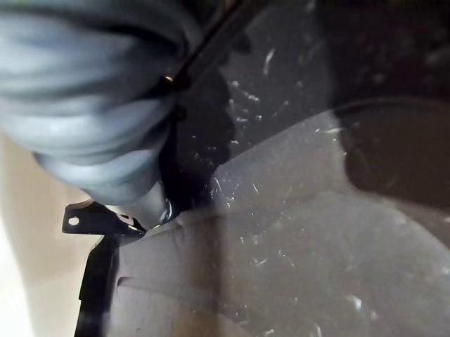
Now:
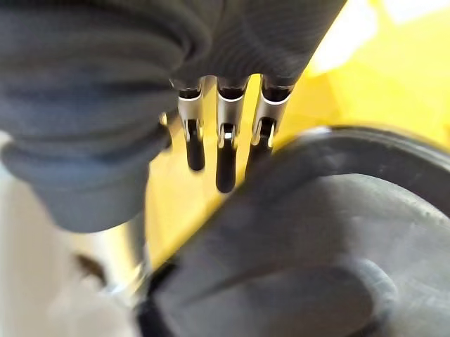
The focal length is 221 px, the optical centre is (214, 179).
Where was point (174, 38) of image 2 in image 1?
on the gripper
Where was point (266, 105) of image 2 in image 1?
moved
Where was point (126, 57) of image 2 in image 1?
on the gripper
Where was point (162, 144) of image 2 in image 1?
on the gripper
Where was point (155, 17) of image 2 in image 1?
on the gripper
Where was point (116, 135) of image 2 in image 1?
on the gripper
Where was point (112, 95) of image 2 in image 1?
on the gripper
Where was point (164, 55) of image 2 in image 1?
on the gripper
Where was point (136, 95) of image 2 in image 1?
on the gripper
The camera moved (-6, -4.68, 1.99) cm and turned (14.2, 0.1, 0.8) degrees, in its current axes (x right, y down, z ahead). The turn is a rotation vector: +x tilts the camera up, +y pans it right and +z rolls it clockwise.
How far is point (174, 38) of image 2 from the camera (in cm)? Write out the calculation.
In image 1: it moves with the camera, so can't triangulate
Depth by eye ≈ 5.1 cm
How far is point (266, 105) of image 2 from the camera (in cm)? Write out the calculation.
In image 1: it moved, so can't triangulate
Depth by eye ≈ 13.0 cm
